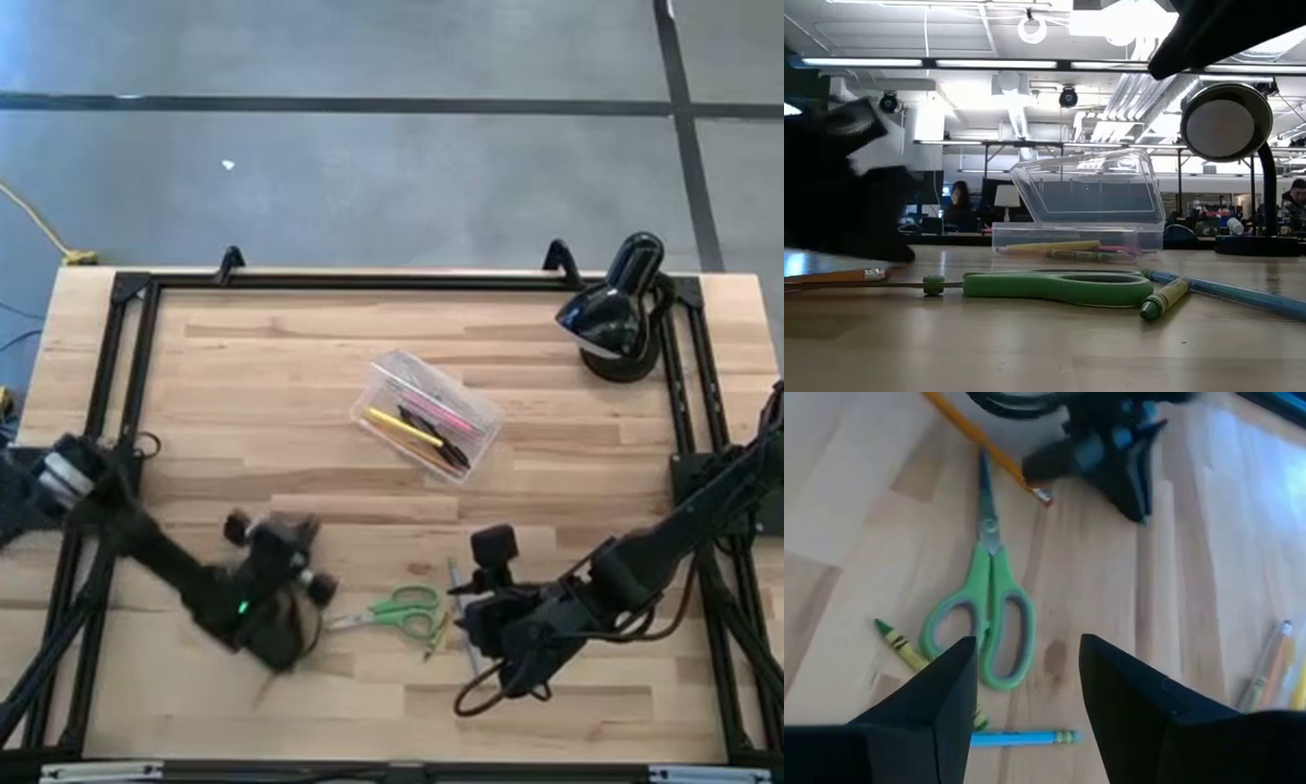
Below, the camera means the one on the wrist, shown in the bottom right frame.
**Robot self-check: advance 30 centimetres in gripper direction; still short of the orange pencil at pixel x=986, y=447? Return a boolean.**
False

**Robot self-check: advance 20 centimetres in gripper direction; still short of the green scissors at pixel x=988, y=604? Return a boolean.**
False

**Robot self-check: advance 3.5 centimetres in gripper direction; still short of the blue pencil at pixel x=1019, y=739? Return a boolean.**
True

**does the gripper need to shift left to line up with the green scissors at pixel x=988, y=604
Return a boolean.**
True

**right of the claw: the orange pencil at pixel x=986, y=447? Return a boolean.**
False

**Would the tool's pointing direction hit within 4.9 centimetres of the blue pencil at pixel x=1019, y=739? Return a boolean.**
False

